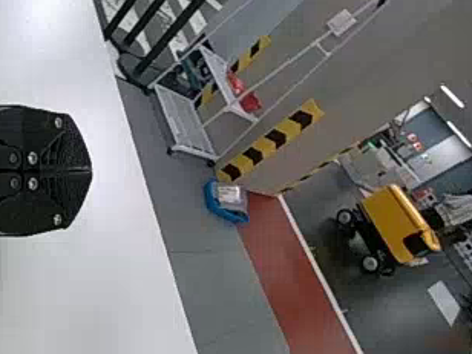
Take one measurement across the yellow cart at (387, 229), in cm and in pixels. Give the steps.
Physical size ≈ 70.6 cm
Edge pixels: (370, 197), (404, 262)
Size in the image = √((404 − 370)² + (262 − 197)²) = 73 px
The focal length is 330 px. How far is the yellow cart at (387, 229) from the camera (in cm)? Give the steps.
Depth = focal length × physical size ÷ size in the image = 330 × 70.6 ÷ 73 = 319.2 cm
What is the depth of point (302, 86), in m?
2.010
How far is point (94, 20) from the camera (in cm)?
52.5
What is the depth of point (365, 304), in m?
2.965
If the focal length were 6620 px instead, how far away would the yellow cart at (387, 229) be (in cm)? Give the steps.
Depth = focal length × physical size ÷ size in the image = 6620 × 70.6 ÷ 73 = 6402.4 cm
